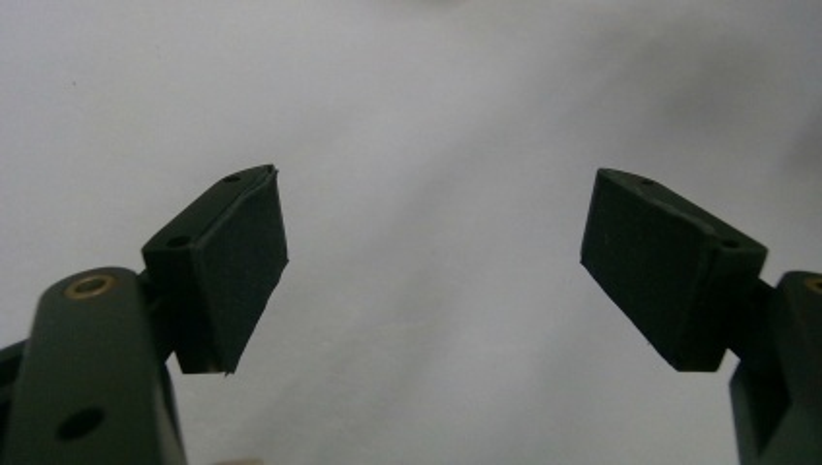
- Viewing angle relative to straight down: 28°
